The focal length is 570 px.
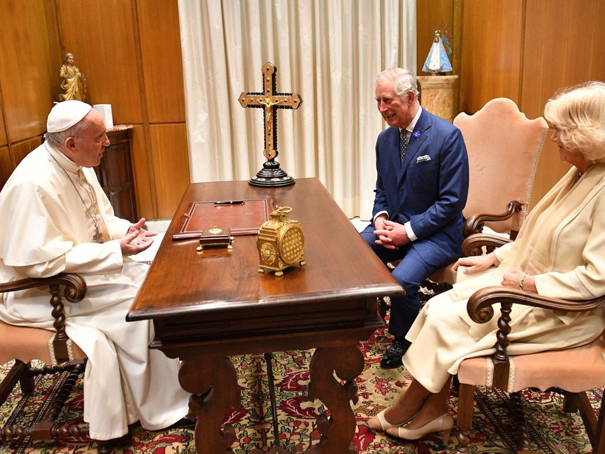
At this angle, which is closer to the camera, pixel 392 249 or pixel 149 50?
pixel 392 249

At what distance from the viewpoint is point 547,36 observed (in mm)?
4140

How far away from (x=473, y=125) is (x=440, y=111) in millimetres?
1972

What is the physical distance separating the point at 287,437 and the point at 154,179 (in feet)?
12.6

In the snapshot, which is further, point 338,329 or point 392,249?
point 392,249

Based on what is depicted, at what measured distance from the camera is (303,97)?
556 cm

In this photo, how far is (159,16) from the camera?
5.37 m

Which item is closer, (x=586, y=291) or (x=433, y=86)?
(x=586, y=291)

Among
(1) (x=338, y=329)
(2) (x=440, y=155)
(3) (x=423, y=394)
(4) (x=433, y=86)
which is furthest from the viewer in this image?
(4) (x=433, y=86)

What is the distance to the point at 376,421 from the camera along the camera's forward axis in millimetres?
2500

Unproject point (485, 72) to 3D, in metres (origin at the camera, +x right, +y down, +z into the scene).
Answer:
(1.65, -1.40, 5.16)

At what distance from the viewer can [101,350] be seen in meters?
2.35

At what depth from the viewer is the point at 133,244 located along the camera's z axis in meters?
2.44

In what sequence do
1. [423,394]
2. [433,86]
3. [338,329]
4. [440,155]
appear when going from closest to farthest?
[338,329] → [423,394] → [440,155] → [433,86]

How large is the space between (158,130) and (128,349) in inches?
142

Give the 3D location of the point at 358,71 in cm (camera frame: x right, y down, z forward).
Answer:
(55, -153, 562)

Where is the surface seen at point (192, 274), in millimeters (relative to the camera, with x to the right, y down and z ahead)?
(-375, 161, 1967)

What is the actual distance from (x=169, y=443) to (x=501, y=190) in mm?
2196

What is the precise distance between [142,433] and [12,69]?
287 centimetres

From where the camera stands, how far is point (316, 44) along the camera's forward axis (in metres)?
5.46

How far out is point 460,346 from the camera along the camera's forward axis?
6.89 ft

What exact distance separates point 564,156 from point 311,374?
47.8 inches

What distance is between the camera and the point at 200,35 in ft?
17.4
